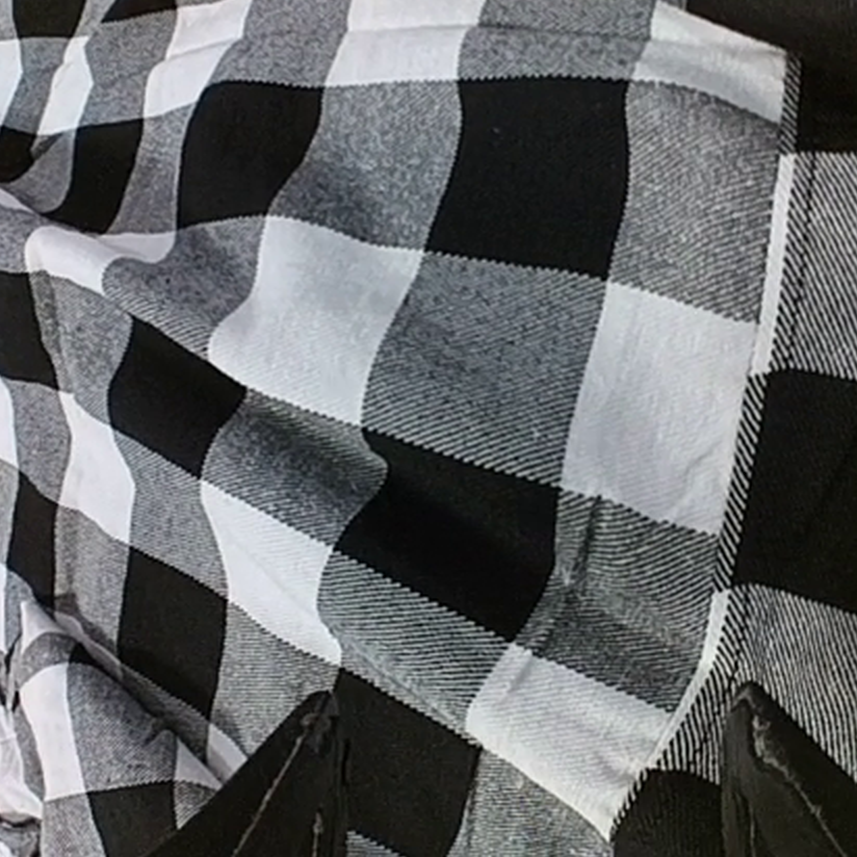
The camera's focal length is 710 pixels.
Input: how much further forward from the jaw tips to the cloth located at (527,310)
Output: 65 millimetres
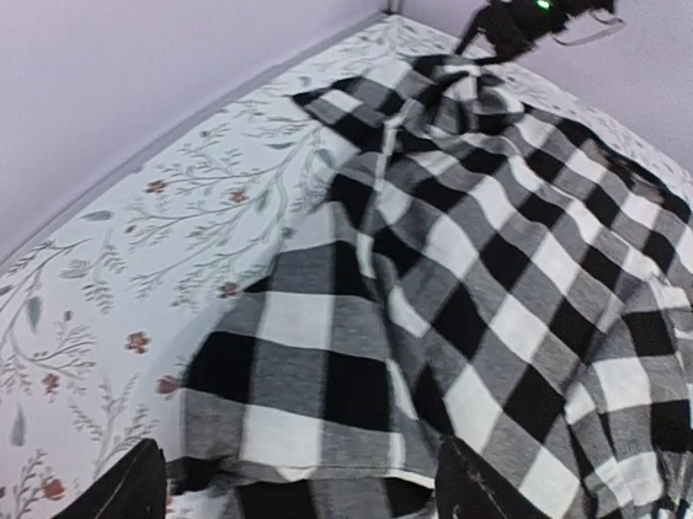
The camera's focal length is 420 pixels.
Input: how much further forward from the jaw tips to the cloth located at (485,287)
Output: 188 millimetres
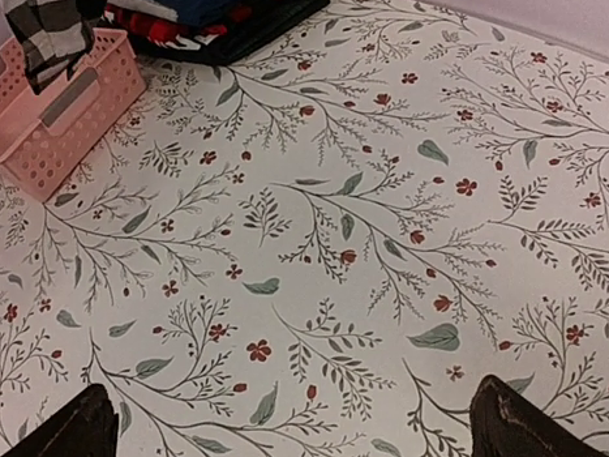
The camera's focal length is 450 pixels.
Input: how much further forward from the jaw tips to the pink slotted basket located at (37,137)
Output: 319 millimetres
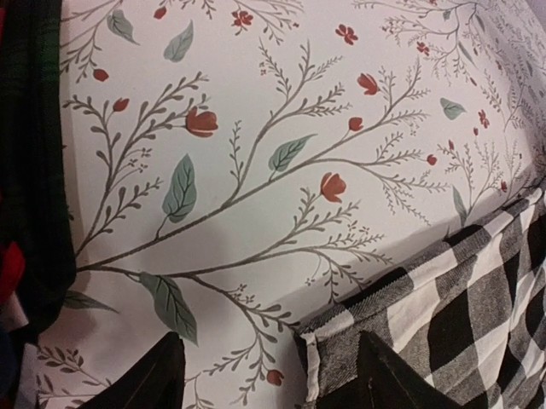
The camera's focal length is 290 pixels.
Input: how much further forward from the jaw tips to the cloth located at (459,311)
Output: 40 millimetres
